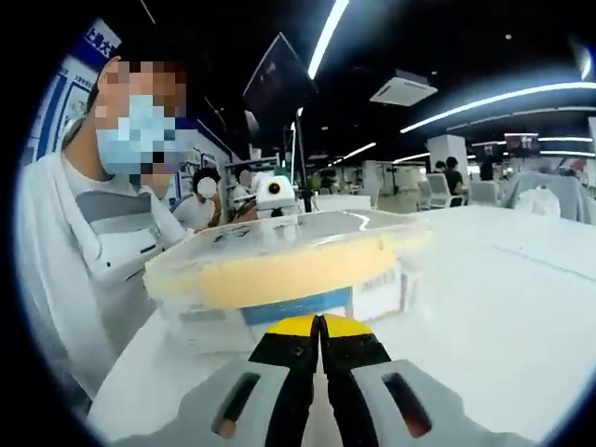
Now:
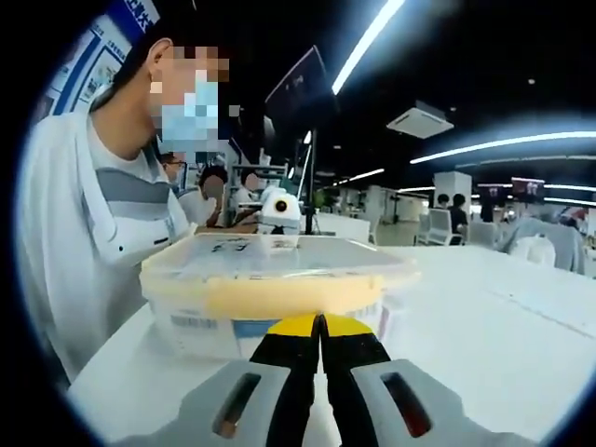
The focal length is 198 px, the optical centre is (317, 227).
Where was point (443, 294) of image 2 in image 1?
[454, 255]
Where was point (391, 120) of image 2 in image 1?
[373, 93]
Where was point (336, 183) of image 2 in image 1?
[331, 164]
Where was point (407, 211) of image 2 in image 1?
[405, 181]
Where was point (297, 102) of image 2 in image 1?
[274, 90]
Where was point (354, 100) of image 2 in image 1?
[331, 80]
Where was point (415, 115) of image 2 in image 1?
[397, 85]
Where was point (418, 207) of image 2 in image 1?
[416, 175]
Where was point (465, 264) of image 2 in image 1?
[471, 223]
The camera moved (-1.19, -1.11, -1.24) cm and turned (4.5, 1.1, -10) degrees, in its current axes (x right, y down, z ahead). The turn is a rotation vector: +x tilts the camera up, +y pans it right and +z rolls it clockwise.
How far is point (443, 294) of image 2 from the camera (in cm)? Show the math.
Same point in image 1: (454, 255)
Lens distortion: too large to triangulate
Estimated depth ≈ 28.7 cm
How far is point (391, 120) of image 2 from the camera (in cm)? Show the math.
Same point in image 1: (373, 93)
Lens distortion: too large to triangulate
Estimated depth ≈ 297.0 cm
